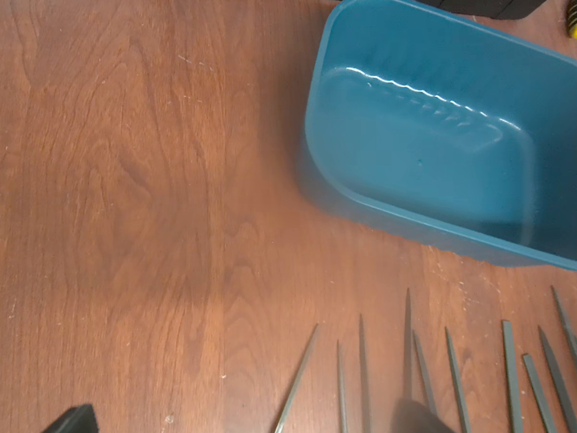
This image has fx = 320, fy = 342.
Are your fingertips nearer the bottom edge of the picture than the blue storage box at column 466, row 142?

Yes.

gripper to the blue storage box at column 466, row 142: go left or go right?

Hmm, right.

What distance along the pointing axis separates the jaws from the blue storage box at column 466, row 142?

Close to 24.0 cm.

